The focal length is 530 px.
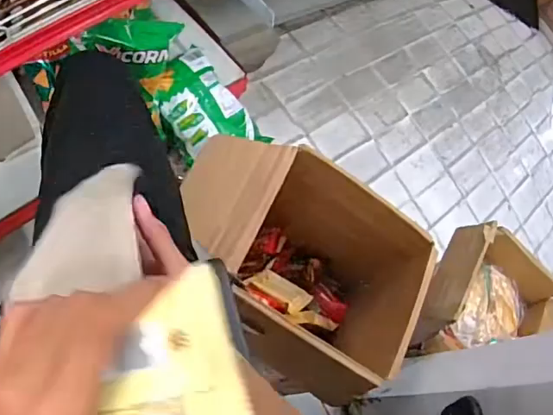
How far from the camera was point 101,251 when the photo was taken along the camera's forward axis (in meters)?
0.35

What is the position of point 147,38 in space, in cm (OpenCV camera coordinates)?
(-20.3, -29.2, 86.6)

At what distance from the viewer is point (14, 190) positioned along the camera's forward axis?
0.91 m

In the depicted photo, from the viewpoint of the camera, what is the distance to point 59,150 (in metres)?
0.65

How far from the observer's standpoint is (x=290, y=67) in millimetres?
1606

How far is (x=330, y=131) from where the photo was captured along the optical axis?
156.1cm

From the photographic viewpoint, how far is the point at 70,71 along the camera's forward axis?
73.3 centimetres

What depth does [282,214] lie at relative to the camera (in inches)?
42.95

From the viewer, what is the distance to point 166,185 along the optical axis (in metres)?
0.67

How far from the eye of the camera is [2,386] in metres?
0.21

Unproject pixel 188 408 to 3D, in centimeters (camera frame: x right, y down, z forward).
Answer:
(-3.4, 8.4, 21.0)
